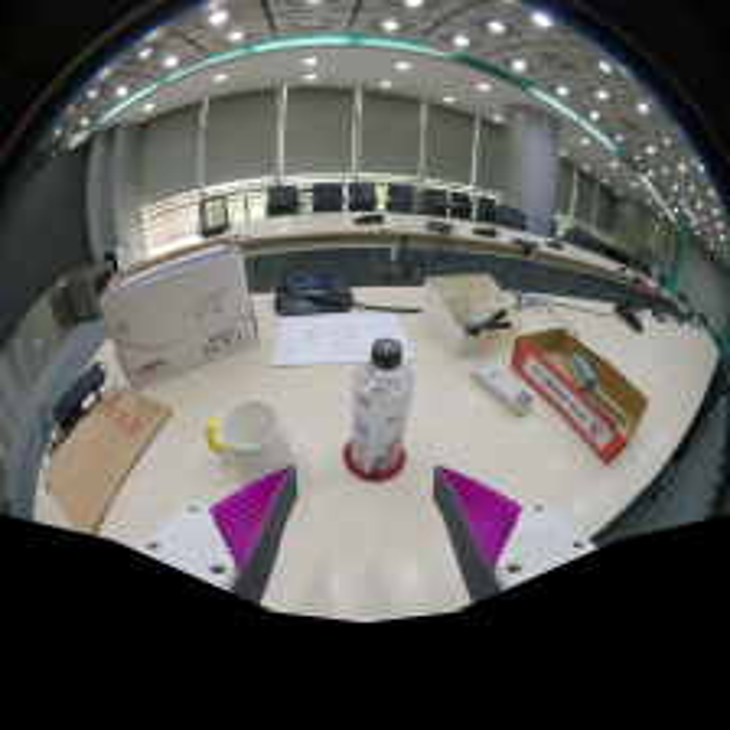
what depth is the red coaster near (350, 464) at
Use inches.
~15 inches
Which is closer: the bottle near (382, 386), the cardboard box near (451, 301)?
the bottle
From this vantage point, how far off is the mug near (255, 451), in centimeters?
~30 centimeters
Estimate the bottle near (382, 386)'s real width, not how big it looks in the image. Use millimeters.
~59 millimeters
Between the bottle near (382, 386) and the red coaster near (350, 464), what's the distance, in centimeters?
~16 centimeters
